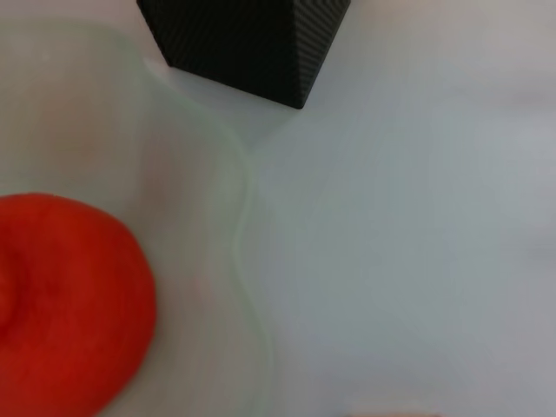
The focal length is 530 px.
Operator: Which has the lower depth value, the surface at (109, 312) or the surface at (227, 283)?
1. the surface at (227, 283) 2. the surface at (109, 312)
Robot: 2
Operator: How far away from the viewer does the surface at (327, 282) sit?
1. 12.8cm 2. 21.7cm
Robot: 2
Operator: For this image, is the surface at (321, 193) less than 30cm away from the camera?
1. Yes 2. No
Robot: 1
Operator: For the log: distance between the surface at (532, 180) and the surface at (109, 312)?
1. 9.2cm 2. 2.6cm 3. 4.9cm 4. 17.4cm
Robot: 4
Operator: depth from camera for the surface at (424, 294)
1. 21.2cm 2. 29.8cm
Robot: 1
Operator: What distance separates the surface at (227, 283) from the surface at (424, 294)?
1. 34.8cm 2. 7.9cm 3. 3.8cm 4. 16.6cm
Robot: 2
